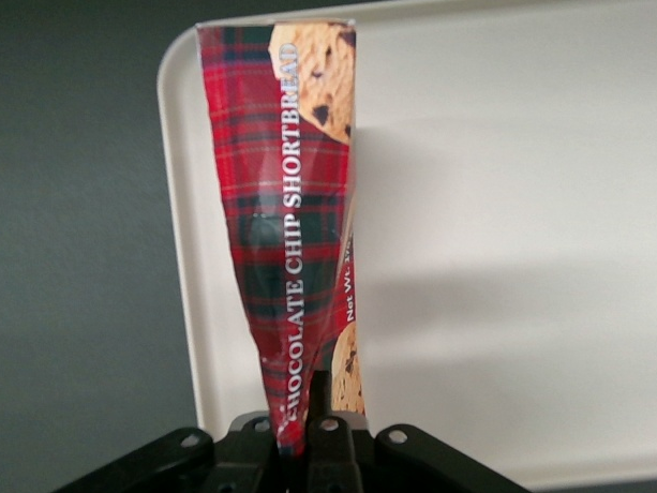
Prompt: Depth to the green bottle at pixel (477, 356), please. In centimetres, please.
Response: This photo doesn't show any green bottle.

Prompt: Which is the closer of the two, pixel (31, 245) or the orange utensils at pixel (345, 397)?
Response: No orange utensils in view, so I can't say.

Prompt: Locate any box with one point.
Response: (287, 217)

